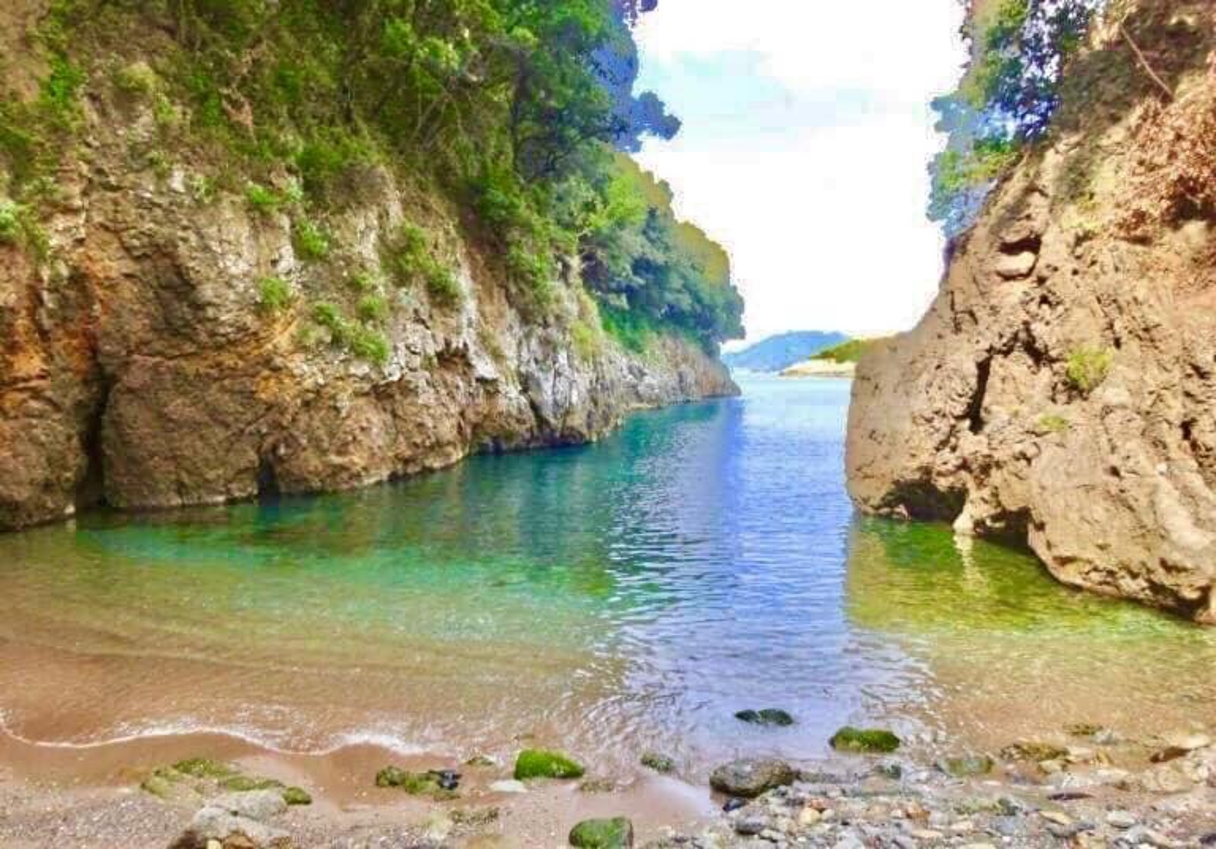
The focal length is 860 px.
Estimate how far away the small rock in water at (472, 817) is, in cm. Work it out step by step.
Edge pixels: (450, 818), (500, 814)
True size ≈ 38.9 cm
Size in pixels = √((500 − 450)² + (818 − 814)²) = 50 px
Distance = focal length × true size / size in pixels = 860 × 38.9 / 50 = 669.1 cm
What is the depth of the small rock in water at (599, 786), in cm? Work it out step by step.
Edge pixels: (578, 786), (617, 784)
True size ≈ 33.2 cm
Size in pixels = √((617 − 578)² + (786 − 784)²) = 39 px
Distance = focal length × true size / size in pixels = 860 × 33.2 / 39 = 732.1 cm
